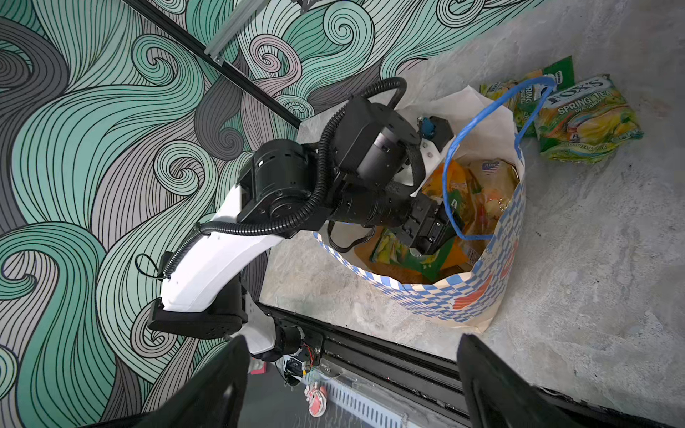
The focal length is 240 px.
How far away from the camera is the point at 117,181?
2.123 feet

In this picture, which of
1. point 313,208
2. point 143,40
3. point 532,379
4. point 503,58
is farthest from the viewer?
point 143,40

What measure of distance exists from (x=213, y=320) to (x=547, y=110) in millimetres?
600

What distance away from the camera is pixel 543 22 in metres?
0.517

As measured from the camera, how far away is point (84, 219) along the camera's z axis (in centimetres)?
59.8

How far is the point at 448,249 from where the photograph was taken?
13.40 inches

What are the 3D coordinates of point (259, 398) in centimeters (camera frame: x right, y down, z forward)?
(-27.5, 52.1, 70.9)

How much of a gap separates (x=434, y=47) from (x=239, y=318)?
0.785m

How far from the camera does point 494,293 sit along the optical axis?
297 mm

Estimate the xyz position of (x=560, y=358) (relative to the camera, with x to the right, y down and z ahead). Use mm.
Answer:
(302, 203, 349)

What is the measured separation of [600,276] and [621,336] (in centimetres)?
7.4

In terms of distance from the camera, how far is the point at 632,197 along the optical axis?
0.354 metres

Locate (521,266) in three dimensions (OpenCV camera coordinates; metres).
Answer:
(0.288, 0.090, 0.411)

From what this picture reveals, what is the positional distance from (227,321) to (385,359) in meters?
0.339

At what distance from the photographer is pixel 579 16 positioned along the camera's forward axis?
0.475 m

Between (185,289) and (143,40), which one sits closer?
(185,289)

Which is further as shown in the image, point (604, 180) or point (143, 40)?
point (143, 40)

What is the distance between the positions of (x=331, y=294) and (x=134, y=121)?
721 millimetres

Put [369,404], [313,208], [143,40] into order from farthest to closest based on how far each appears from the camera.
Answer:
[143,40]
[369,404]
[313,208]

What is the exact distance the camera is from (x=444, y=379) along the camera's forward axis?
17.02 inches

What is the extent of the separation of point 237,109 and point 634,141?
3.464 ft

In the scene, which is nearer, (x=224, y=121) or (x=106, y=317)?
(x=106, y=317)

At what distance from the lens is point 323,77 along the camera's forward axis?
0.859 metres
